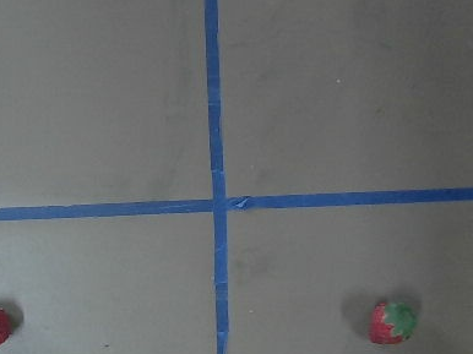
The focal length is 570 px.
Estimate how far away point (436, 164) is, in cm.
43.9
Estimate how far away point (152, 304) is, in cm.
45.3
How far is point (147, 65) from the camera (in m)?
0.433
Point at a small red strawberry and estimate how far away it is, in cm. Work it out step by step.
Position in the image: (393, 320)
Opposite edges: (371, 323), (416, 323)
Span in the image = 416 - 371 = 45 px
Actual span ≈ 3.2 cm
Distance from the camera = focal length × actual span / span in the image = 570 × 3.2 / 45 = 40.5 cm
